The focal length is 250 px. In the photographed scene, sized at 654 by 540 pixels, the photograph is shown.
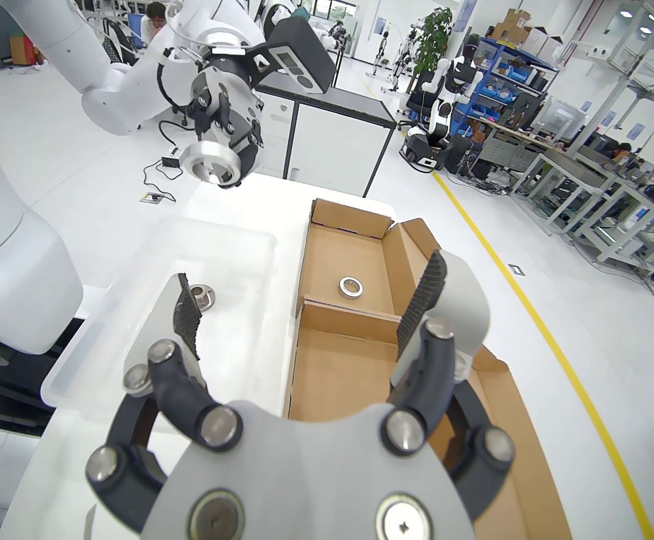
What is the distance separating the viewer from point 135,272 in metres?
0.42

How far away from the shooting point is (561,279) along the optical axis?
2.22m

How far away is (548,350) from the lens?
1554mm

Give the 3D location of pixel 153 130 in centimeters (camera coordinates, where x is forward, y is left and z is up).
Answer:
(252.6, 170.3, 136.4)

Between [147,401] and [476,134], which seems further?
[476,134]

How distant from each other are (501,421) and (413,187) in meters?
2.86

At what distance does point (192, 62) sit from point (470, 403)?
0.40m

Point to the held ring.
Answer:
[212,163]

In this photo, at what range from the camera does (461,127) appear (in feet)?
13.17

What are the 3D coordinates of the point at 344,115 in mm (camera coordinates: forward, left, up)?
(902, -104, 539)

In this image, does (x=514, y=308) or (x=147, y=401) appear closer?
(x=147, y=401)

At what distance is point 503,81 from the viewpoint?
4041 millimetres

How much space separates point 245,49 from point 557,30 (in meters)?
6.56

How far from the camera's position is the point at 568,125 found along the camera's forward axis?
3248mm

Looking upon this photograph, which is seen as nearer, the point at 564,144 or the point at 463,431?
the point at 463,431

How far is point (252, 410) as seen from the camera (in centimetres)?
6.2

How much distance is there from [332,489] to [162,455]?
338 millimetres

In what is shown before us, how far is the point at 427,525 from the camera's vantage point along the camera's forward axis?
0.134 ft
